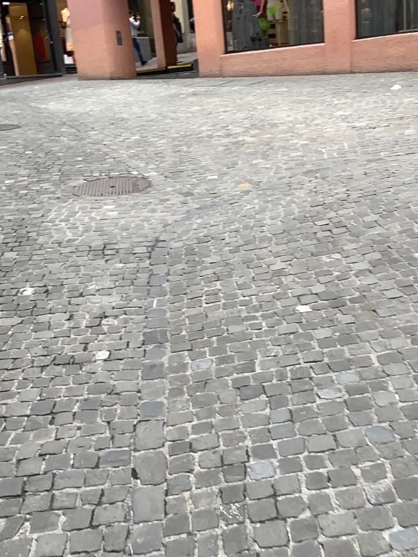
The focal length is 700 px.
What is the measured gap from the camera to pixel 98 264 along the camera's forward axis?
454 centimetres

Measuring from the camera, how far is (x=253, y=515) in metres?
2.19

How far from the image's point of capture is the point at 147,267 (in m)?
4.40

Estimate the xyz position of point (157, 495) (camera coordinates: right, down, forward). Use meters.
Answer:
(-0.17, 0.73, 2.35)

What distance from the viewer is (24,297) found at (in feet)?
13.5

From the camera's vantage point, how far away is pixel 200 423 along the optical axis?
8.94ft

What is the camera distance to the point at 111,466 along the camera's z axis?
254 cm

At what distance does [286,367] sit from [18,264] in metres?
2.32

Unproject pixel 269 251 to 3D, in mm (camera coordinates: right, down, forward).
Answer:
(375, -167, 4349)

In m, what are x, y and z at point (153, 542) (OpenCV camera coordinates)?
(-0.17, 0.81, 2.15)

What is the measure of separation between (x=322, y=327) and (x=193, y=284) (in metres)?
1.01

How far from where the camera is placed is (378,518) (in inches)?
81.9

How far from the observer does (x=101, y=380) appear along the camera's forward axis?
3143 millimetres

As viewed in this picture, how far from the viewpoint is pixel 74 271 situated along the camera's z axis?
447 centimetres
